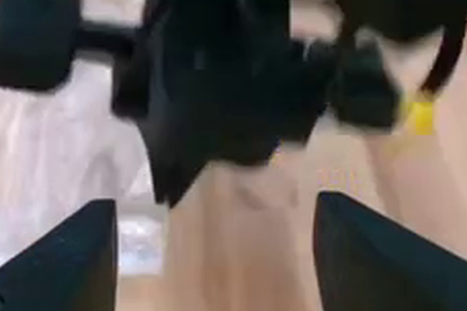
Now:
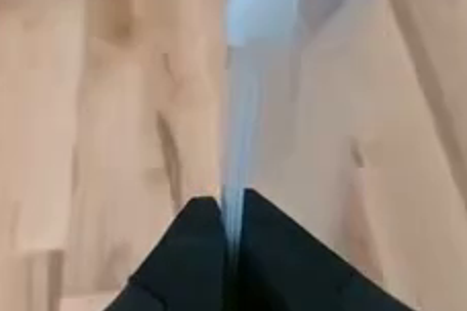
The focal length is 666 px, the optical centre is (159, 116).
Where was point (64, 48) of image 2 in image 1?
hidden
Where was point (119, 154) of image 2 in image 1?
[62, 185]
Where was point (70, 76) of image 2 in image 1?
[22, 107]
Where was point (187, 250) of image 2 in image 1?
on the gripper
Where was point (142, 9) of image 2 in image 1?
hidden
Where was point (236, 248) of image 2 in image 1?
on the gripper
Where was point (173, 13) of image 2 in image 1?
hidden
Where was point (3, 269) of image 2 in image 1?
out of view
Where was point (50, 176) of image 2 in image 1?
out of view
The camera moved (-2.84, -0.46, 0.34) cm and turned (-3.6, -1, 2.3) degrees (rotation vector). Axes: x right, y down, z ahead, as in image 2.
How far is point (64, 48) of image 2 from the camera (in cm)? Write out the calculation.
Match in image 1: hidden, so can't triangulate
Depth ≈ 50.3 cm
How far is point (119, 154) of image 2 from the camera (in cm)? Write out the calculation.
Match in image 1: (62, 185)
Lens distortion: small
Without the rotation = (62, 185) rotated by (3.6, 1, -2.3) degrees = (76, 146)
Shift in x = 76 - 119 = -43 px
Pixels from centre = 76 - 159 = -83 px
Depth = (focal length × move right - pixels from centre × move ahead) / shift = (666 × (-2.84) - (-83) × 0.34) / (-43) = (-1891.44 - (-28.22)) / (-43) = -1863.22 / (-43) = 43.3 cm
